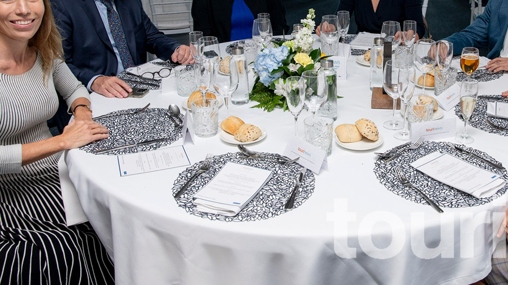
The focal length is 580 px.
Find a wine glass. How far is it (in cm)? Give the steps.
Position in the image: (406, 97)
Edge pixels: (402, 139), (408, 66)
Span in pixels = √((408 - 402)² + (139 - 66)²) = 73 px
True span ≈ 20.2 cm
Depth = focal length · true span / span in pixels = 580 · 20.2 / 73 = 160.5 cm
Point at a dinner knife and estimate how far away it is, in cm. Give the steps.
Position in the image: (129, 145)
Edge pixels: (91, 152), (169, 138)
Span in pixels = √((169 - 91)² + (152 - 138)²) = 79 px
True span ≈ 21.1 cm
Depth = focal length · true span / span in pixels = 580 · 21.1 / 79 = 154.9 cm
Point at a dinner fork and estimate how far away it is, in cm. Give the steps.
Position in the image: (409, 184)
Edge pixels: (393, 168), (442, 212)
Span in pixels = √((442 - 393)² + (212 - 168)²) = 66 px
True span ≈ 16.0 cm
Depth = focal length · true span / span in pixels = 580 · 16.0 / 66 = 140.6 cm
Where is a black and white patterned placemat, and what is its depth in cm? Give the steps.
Position in the image: (262, 199)
Edge pixels: (172, 190), (313, 184)
Span in pixels = √((313 - 172)² + (190 - 184)²) = 141 px
True span ≈ 33.7 cm
Depth = focal length · true span / span in pixels = 580 · 33.7 / 141 = 138.6 cm
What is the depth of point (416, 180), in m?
1.413
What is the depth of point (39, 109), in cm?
180.5
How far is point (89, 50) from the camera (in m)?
2.401
